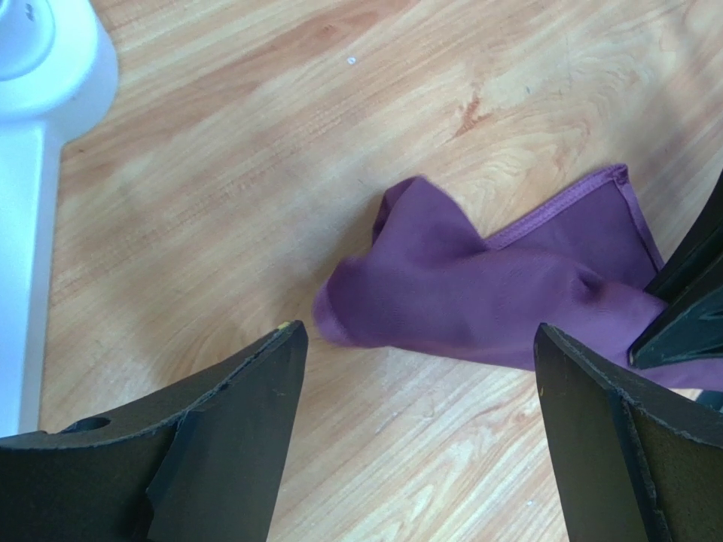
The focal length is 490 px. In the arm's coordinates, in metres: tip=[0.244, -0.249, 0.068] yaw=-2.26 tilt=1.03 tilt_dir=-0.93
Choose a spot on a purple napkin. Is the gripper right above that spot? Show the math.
Purple napkin: at (449, 294)
Spot straight below the gripper: (383, 336)
Gap right in the picture ≈ 0.024 m
Gap up in the picture ≈ 0.016 m
Picture right, in the arm's axes = (cos(yaw), sin(yaw)) = (cos(-2.26), sin(-2.26)) = (-0.636, -0.772)
Picture up, in the arm's axes = (-sin(yaw), cos(yaw)) = (0.772, -0.636)
Move = gap right · picture right + gap up · picture up = 0.024 · (-0.636, -0.772) + 0.016 · (0.772, -0.636) = (-0.003, -0.029) m
New position = tip + move = (0.244, -0.249) + (-0.003, -0.029) = (0.241, -0.278) m
Length of the move = √((-0.003)² + (-0.029)²) = 0.029 m
Lined up (within 0.02 m)? 0.029 ≥ 0.02, so no
